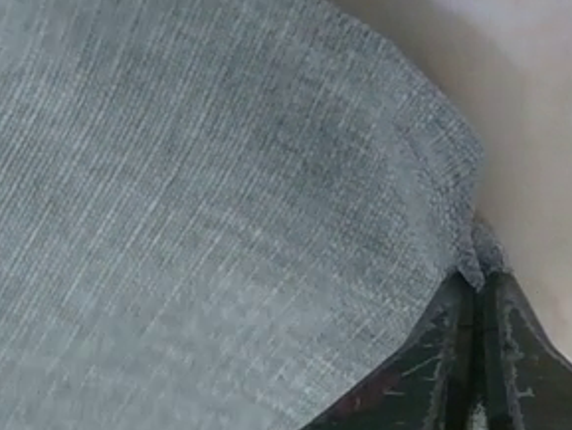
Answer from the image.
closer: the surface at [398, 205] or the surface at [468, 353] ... the surface at [468, 353]
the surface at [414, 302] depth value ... 15.6 centimetres
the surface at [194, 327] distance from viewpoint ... 16.9 centimetres
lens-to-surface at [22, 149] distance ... 16.1 centimetres
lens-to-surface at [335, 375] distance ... 16.6 centimetres
